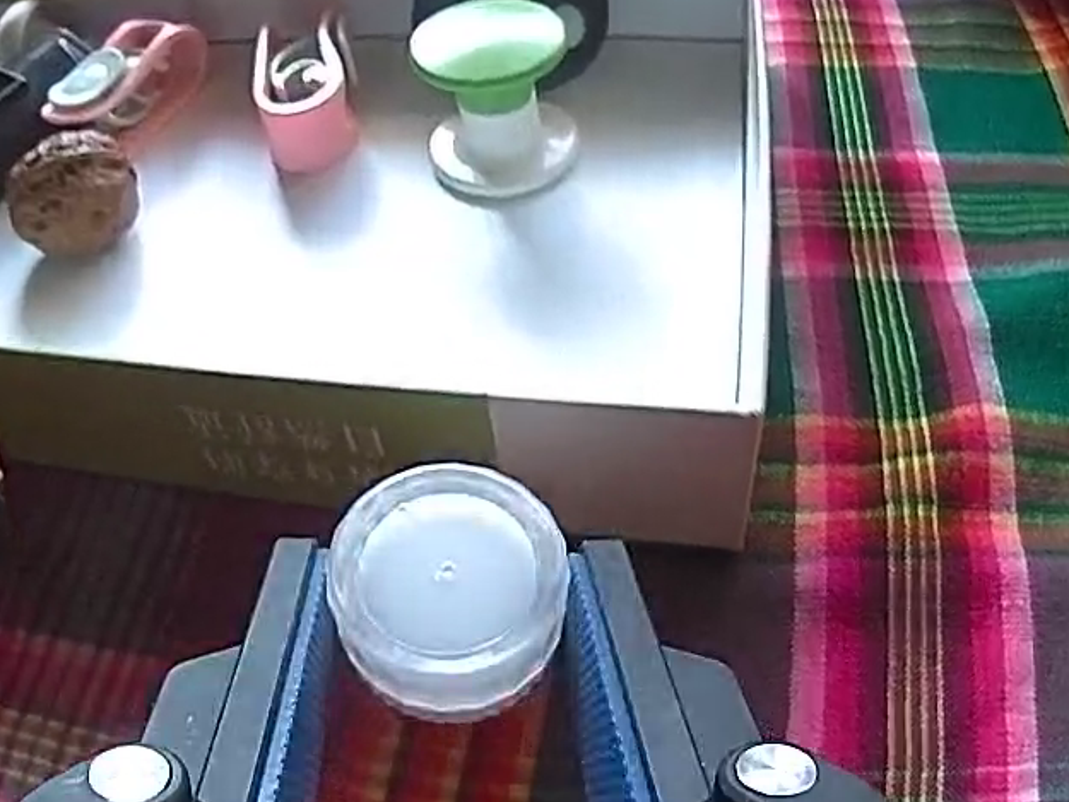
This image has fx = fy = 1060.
the depth move for the walnut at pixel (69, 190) to reach the white round container at pixel (448, 568), relative to the camera, is closer
For the walnut to get to the white round container at pixel (448, 568), it must be dragged across the image to the right.
Vertical direction in the photo, the walnut to the white round container at pixel (448, 568): down.
